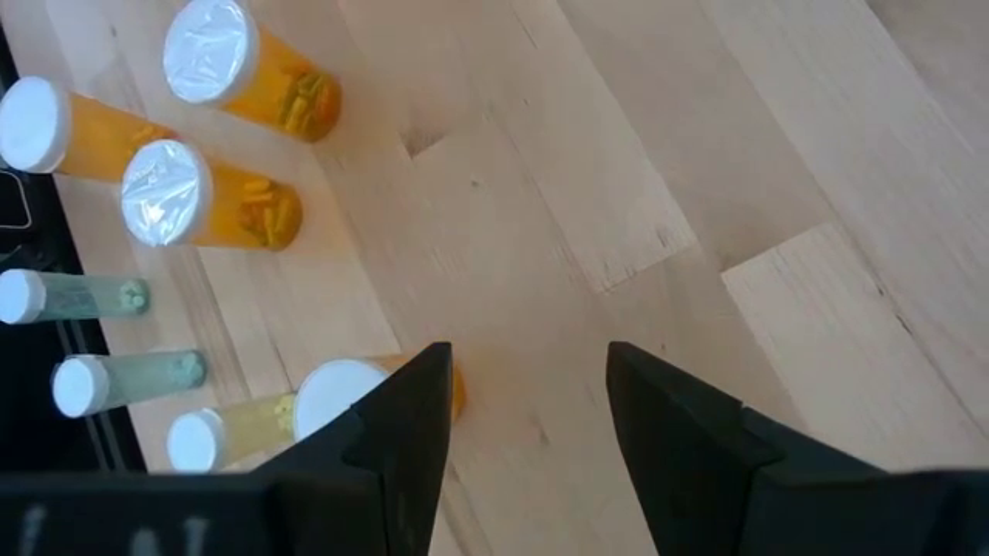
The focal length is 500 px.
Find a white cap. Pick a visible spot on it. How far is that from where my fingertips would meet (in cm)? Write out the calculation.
Where the fingertips would meet: pixel (541, 365), depth ≈ 10.9 cm
White cap: pixel (36, 108), depth ≈ 23.3 cm
Forward = object depth - fingertip depth = 23.3 - 10.9 = 12.4 cm
Right of the fingertips ≈ -22.5 cm
Down from the fingertips ≈ -9.9 cm
Distance = √(forward² + right² + down²) = √(12.4² + (-22.5)² + (-9.9)²) = 27.5 cm
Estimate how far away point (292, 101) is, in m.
0.24
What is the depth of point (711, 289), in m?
0.20
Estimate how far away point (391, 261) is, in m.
0.24
